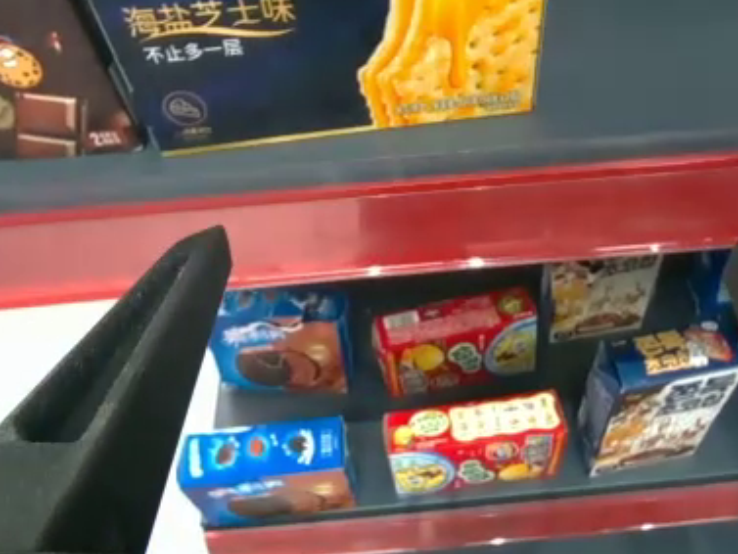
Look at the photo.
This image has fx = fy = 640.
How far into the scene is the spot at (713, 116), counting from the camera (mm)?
About 254 millimeters.
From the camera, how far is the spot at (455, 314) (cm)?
About 57.0 centimeters.
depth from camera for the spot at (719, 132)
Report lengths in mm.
248 millimeters from the camera.
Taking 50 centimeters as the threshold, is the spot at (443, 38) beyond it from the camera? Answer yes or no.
no
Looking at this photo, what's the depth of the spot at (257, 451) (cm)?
Maybe 52.7 centimeters.
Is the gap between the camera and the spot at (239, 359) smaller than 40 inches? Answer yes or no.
yes
